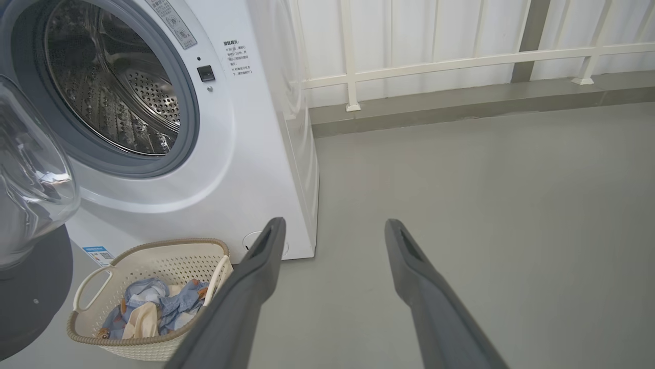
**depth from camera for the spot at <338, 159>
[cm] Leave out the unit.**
102.4

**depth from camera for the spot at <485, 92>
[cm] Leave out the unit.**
118.0

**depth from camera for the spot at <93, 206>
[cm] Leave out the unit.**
52.4

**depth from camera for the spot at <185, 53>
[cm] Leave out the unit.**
37.0

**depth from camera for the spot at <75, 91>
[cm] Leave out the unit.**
48.5

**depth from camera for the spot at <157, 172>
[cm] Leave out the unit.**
49.7

